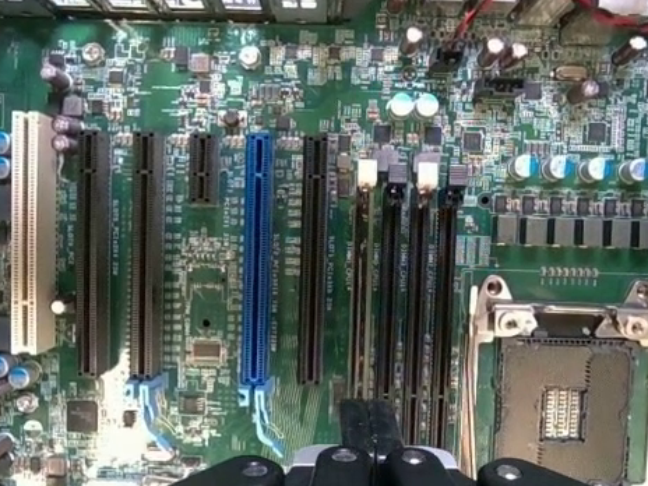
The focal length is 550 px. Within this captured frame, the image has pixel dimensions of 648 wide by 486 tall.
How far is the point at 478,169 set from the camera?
7.99 inches

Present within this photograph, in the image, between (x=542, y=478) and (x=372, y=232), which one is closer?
(x=542, y=478)

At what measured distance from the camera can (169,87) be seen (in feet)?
0.666

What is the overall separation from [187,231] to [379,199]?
0.071 m

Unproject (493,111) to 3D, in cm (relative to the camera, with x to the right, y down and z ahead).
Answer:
(6.2, -4.8, 20.3)

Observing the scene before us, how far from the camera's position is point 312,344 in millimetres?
200

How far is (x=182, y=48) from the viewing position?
0.202 metres

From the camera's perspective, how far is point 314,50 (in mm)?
203

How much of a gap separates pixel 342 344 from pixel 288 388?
0.026 metres

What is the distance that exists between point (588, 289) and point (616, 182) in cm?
4.1

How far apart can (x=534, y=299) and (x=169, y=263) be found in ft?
0.447

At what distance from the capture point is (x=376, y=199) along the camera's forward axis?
0.659 feet

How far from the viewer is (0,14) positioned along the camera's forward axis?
0.655ft

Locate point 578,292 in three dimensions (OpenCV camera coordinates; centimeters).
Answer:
(9.5, 1.8, 20.4)

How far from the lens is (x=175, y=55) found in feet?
0.663

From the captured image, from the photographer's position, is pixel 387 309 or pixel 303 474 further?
pixel 387 309

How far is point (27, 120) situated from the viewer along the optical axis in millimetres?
188

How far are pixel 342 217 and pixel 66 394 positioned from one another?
124mm

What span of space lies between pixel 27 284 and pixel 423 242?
14.2cm

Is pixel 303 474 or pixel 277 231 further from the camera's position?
pixel 277 231

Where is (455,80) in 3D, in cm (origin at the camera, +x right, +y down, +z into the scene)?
(4.8, -5.9, 20.3)
